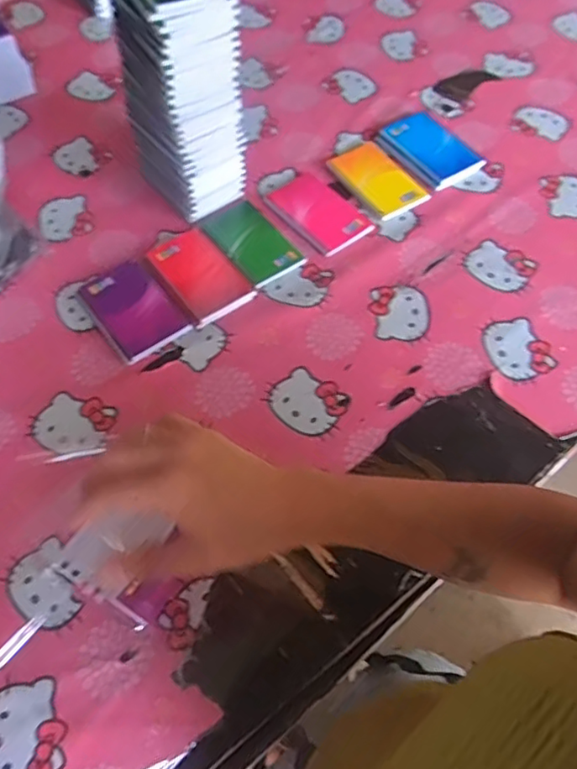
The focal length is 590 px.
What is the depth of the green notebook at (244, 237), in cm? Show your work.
Edges: (221, 209), (282, 275)
Real span ≈ 11.6 cm
Apparent span = √((282 - 221)² + (275 - 209)²) = 90 px
Depth = focal length · real span / apparent span = 590 · 11.6 / 90 = 76.0 cm
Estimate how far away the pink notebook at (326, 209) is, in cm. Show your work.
Edges: (287, 183), (352, 243)
Real span ≈ 11.9 cm
Apparent span = √((352 - 287)² + (243 - 183)²) = 88 px
Depth = focal length · real span / apparent span = 590 · 11.9 / 88 = 79.8 cm
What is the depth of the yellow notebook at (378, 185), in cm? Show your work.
Edges: (347, 150), (408, 211)
Real span ≈ 11.8 cm
Apparent span = √((408 - 347)² + (211 - 150)²) = 86 px
Depth = focal length · real span / apparent span = 590 · 11.8 / 86 = 81.0 cm
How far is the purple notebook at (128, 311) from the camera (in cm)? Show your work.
Edges: (105, 271), (161, 348)
Real span ≈ 11.4 cm
Apparent span = √((161 - 105)² + (348 - 271)²) = 95 px
Depth = focal length · real span / apparent span = 590 · 11.4 / 95 = 70.8 cm
